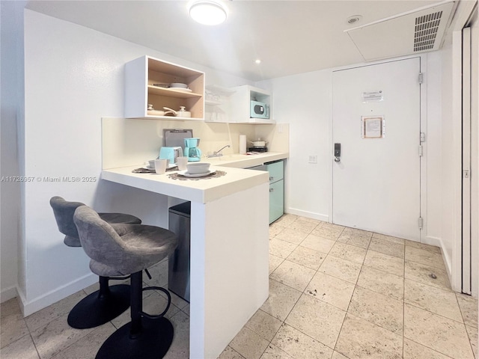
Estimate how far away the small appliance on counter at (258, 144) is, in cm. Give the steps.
Endpoints: (247, 148), (267, 148)
Actual size ≈ 30.9 cm
Size in the image = 267 - 247 = 20 px
Focal length ≈ 230 px
Distance from the camera = focal length * actual size / size in the image = 230 * 30.9 / 20 = 355.4 cm
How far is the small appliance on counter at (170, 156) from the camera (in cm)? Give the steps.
Endpoints: (158, 155), (182, 155)
Actual size ≈ 23.4 cm
Size in the image = 182 - 158 = 24 px
Distance from the camera = focal length * actual size / size in the image = 230 * 23.4 / 24 = 224.2 cm
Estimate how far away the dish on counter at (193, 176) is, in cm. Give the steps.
Endpoints: (177, 174), (215, 173)
Actual size ≈ 25.0 cm
Size in the image = sqrt((215 - 177)^2 + (174 - 173)^2) = 38 px
Distance from the camera = focal length * actual size / size in the image = 230 * 25.0 / 38 = 151.3 cm
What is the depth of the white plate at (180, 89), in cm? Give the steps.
Endpoints: (167, 88), (192, 91)
Actual size ≈ 23.9 cm
Size in the image = sqrt((192 - 167)^2 + (91 - 88)^2) = 25 px
Distance from the camera = focal length * actual size / size in the image = 230 * 23.9 / 25 = 219.9 cm
